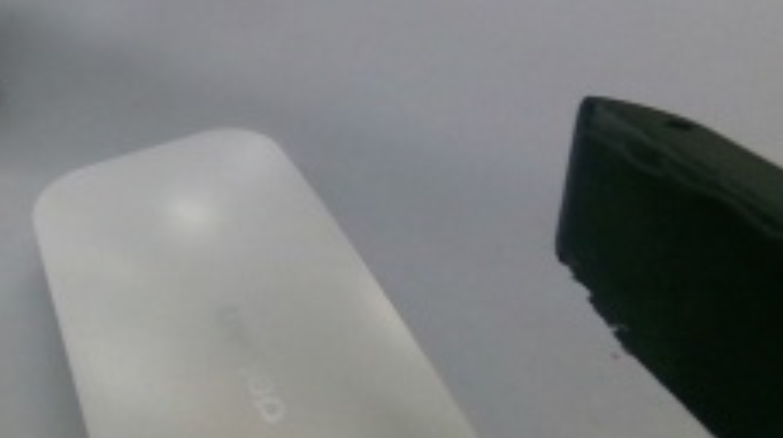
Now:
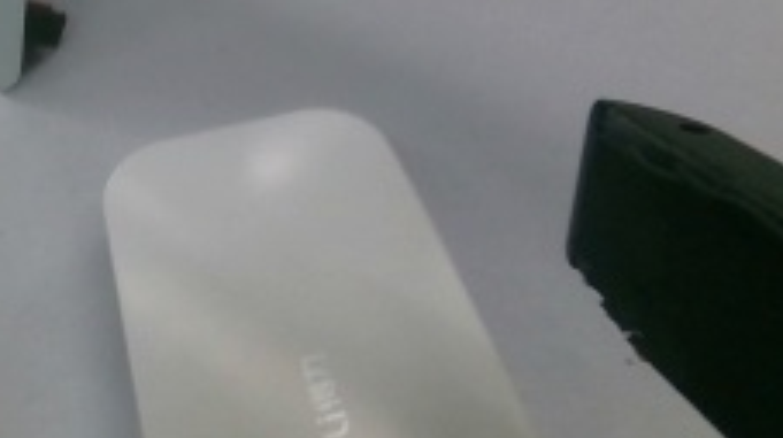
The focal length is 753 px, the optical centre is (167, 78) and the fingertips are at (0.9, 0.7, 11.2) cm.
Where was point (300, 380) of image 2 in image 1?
[224, 351]
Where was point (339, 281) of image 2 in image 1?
[255, 266]
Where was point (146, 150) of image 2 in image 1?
[69, 176]
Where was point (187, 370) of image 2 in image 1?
[118, 345]
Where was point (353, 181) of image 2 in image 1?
[260, 184]
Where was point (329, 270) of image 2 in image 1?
[245, 258]
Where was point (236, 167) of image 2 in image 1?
[153, 182]
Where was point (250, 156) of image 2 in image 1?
[165, 173]
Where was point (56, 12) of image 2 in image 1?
out of view
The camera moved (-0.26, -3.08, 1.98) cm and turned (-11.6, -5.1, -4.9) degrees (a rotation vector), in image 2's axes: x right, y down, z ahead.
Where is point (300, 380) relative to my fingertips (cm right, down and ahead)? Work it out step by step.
Same point in image 1: (224, 351)
Lens distortion: small
Corrected for the turn = (224, 351) rotated by (11.6, 5.1, 4.9) degrees = (271, 196)
Disparity in y = 196 − 380 = -184 px
Pixels from centre = 196 − 78 = 118 px
Depth = (focal length × move down − pixels from centre × move ahead) / disparity = (753 × (-3.08) − 118 × 1.98) / (-184) = (-2319.24 − 233.64) / (-184) = -2552.88 / (-184) = 13.9 cm
Right of the camera = (x − centre x) × depth / focal length = (300 − 167) × 13.9 / 753 = 2.5 cm
Down from the camera = (y − centre y) × depth / focal length = (380 − 78) × 13.9 / 753 = 5.6 cm
Offset = (right, down, depth) − fingertips = (2.5, 5.6, 13.9) − (0.9, 0.7, 11.2) = (1.6, 4.9, 2.7) cm
Would the fingertips close on that exact spot? no
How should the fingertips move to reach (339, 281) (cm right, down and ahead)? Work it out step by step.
Same point in image 1: (255, 266)
Lens distortion: small
Corrected for the turn = (255, 266) rotated by (11.6, 5.1, 4.9) degrees = (310, 121)
Disparity in y = 121 − 281 = -160 px
Pixels from centre = 121 − 78 = 43 px
Depth = (focal length × move down − pixels from centre × move ahead) / disparity = (753 × (-3.08) − 43 × 1.98) / (-160) = (-2319.24 − 85.14) / (-160) = -2404.38 / (-160) = 15.0 cm
Right of the camera = (x − centre x) × depth / focal length = (339 − 167) × 15.0 / 753 = 3.4 cm
Down from the camera = (y − centre y) × depth / focal length = (281 − 78) × 15.0 / 753 = 4.0 cm
Offset = (right, down, depth) − fingertips = (3.4, 4.0, 15.0) − (0.9, 0.7, 11.2) = (2.5, 3.3, 3.8) cm
Would the fingertips close on that exact spot? no
